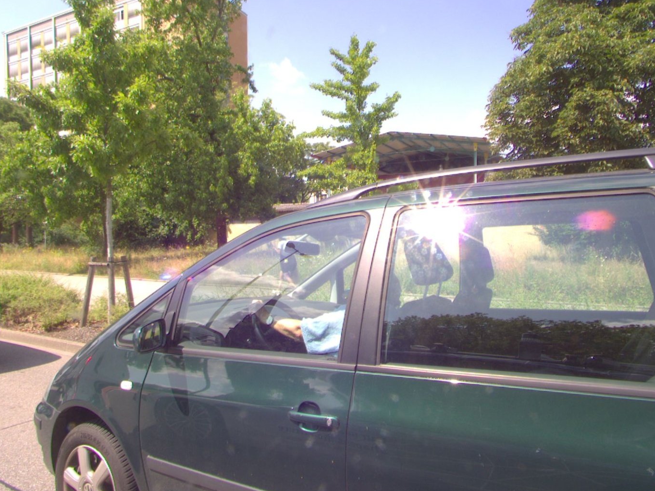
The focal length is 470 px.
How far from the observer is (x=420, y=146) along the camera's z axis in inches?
1921

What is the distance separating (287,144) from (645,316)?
1591 centimetres

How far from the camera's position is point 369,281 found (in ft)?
7.21

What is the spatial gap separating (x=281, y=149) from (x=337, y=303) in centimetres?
1459

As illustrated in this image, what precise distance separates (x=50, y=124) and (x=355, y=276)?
22.9 ft

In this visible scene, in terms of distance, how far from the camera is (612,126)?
40.0ft

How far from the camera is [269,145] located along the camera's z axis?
1690 centimetres

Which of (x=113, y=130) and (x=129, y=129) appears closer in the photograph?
(x=129, y=129)

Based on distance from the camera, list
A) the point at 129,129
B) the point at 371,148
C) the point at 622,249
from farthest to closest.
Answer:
the point at 371,148
the point at 129,129
the point at 622,249

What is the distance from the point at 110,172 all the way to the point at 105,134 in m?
0.91

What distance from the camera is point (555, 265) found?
1.38 meters

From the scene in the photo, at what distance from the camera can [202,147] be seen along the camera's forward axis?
890 centimetres

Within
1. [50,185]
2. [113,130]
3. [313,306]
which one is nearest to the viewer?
[313,306]

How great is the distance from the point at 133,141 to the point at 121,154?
50 cm

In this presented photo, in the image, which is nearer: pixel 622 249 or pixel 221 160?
pixel 622 249

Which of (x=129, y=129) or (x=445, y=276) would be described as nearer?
(x=445, y=276)

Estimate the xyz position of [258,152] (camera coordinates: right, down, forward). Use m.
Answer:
(-2.61, -3.41, 17.86)

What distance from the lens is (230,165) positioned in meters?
19.9

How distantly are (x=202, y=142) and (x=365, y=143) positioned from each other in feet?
29.3

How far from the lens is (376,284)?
2242mm

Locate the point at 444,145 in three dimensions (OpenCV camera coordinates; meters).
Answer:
(11.18, -9.19, 45.44)

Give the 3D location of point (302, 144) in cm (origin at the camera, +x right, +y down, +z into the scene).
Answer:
(-95, -361, 1760)

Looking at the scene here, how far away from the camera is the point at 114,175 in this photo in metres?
7.45
